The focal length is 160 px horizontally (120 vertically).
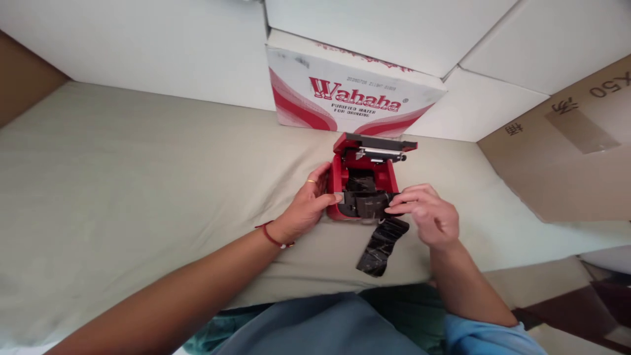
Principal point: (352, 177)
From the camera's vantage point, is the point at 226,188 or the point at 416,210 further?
the point at 226,188

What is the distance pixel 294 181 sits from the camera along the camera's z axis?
32.1 cm

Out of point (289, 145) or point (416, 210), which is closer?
point (416, 210)

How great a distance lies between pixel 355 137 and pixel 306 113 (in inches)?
8.13

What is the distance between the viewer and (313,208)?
21.4 cm

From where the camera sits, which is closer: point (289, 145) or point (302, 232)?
point (302, 232)

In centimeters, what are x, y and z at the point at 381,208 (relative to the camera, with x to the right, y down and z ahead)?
(4.5, 6.3, 24.2)

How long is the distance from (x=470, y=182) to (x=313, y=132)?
0.509 meters

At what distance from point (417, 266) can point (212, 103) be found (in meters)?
0.678

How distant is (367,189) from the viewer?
29.5cm

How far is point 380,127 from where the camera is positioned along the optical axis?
1.416 ft

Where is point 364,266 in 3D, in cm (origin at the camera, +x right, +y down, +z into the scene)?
(2.3, 21.4, 28.5)

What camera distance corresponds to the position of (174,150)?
31.7cm

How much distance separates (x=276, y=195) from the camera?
0.296 metres

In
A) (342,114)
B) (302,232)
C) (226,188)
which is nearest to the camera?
(302,232)

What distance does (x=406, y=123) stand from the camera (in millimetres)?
411

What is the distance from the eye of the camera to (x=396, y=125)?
0.418 m

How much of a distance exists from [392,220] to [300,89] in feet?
1.211

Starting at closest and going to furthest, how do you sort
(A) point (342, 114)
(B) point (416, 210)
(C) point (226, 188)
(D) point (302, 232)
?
(B) point (416, 210) < (D) point (302, 232) < (C) point (226, 188) < (A) point (342, 114)

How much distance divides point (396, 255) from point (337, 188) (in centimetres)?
21.9

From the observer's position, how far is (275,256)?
228 mm

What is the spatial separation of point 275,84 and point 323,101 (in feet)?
0.292

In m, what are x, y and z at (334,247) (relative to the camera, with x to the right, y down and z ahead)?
(-0.031, 0.167, 0.283)
